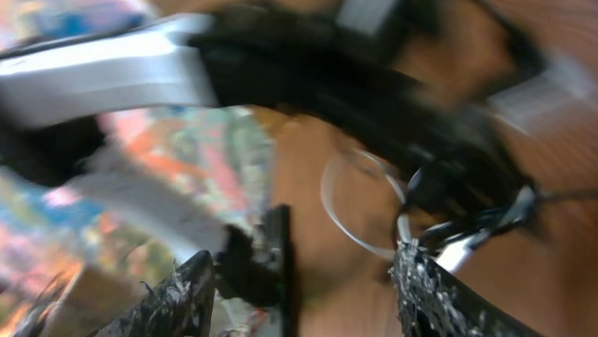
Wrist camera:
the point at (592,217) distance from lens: 32.9 centimeters
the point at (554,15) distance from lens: 55.8 centimeters
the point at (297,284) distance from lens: 53.5 centimeters
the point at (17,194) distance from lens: 120.2 centimeters
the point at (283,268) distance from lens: 54.8 centimeters
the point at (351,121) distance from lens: 22.4 centimeters
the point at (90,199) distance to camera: 32.8 centimeters
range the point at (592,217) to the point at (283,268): 42.0 centimeters
